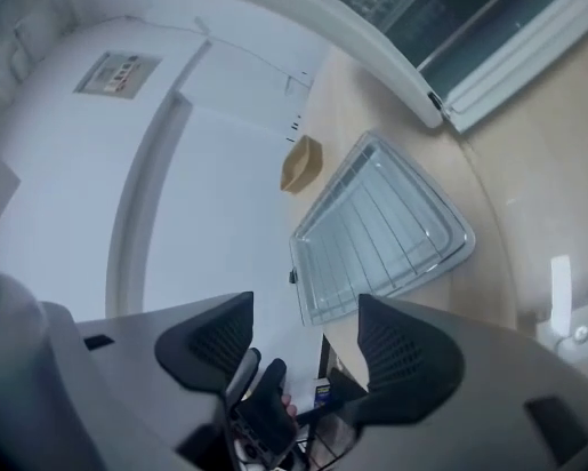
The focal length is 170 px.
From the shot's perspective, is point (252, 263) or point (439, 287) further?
point (252, 263)

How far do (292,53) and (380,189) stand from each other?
156.6cm

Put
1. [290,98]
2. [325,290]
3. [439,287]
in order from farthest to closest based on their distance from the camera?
[290,98]
[325,290]
[439,287]

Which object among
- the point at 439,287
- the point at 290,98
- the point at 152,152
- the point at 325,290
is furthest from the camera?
the point at 290,98

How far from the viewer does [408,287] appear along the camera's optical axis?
7.00 inches

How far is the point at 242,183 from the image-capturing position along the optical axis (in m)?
1.10

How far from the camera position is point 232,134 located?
3.513ft

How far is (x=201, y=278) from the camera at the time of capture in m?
0.97

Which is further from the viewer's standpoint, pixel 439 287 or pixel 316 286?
pixel 316 286

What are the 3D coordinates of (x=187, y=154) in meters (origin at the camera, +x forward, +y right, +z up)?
(0.944, -0.693, 0.499)

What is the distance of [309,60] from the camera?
99.2 centimetres

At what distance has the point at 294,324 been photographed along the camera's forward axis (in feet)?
3.96

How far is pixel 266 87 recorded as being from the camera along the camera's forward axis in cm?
108.5

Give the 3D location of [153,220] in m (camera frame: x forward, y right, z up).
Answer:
(0.860, -0.822, 0.069)

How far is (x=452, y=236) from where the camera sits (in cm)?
13.6

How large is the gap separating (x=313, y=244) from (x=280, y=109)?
1.28m

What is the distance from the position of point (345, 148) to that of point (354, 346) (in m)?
0.36

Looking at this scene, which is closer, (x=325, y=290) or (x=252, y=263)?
(x=325, y=290)

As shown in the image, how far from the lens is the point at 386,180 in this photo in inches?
8.53

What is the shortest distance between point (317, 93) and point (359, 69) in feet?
0.72

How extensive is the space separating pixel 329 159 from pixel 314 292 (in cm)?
29.1

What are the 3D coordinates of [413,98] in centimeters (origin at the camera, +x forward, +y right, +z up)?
(10.5, 10.8, 12.1)

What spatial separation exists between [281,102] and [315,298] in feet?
4.76
